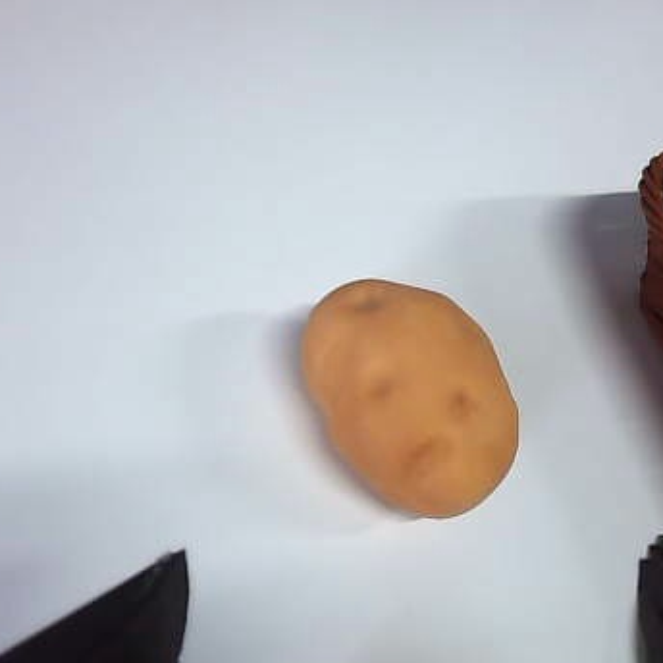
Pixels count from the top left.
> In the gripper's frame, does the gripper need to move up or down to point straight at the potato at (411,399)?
down
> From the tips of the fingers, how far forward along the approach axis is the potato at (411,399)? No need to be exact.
16 cm
